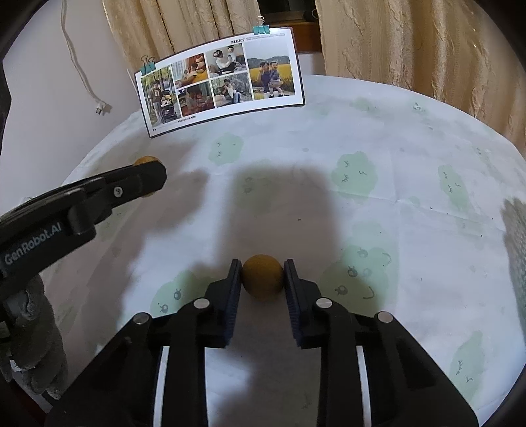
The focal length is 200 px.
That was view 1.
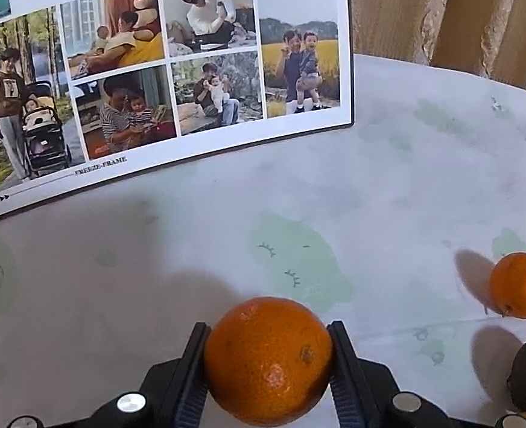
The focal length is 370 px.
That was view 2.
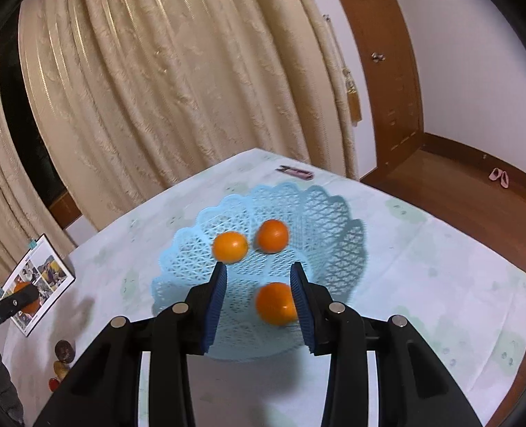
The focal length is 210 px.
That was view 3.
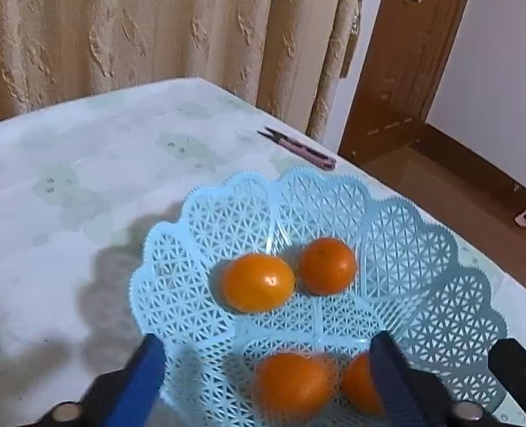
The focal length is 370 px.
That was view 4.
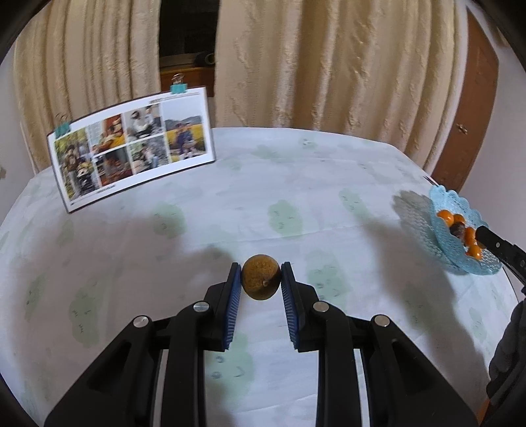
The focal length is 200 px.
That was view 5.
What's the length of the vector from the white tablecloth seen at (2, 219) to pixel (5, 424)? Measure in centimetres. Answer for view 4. 17.9 cm
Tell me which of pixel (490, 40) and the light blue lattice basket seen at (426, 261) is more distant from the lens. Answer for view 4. pixel (490, 40)
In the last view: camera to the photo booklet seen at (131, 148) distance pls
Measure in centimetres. 26.3 cm
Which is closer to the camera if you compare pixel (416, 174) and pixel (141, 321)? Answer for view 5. pixel (141, 321)
